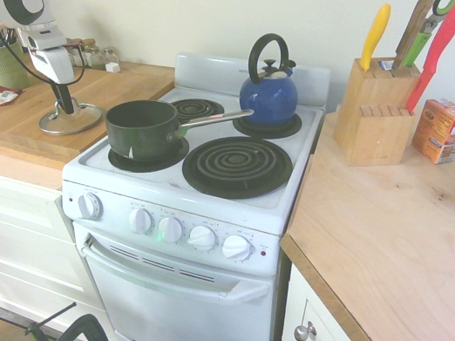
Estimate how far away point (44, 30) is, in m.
0.739
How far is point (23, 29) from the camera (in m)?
0.731
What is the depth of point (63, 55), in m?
0.742
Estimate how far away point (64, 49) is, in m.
0.744
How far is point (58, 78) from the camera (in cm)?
74.7
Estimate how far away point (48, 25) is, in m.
0.749
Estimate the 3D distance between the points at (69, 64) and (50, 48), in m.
0.049
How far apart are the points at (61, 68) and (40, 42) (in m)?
0.063
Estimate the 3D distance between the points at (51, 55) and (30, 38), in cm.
5.4
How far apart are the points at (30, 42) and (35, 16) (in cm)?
7.1
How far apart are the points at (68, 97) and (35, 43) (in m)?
0.156
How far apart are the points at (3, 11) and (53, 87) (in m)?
0.246
